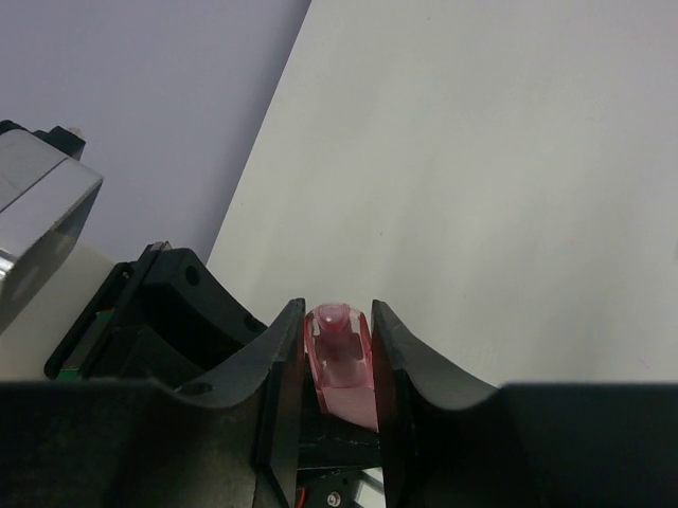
the point at (297, 415) depth from viewpoint (m): 0.115
camera-to-point at (486, 294) distance (m): 0.408
depth of the point at (499, 20) (m): 0.500
the point at (83, 18) minus the point at (88, 323) depth (m): 0.376
distance from camera to the point at (199, 183) (m): 0.677
estimated depth of the point at (82, 318) (m): 0.134
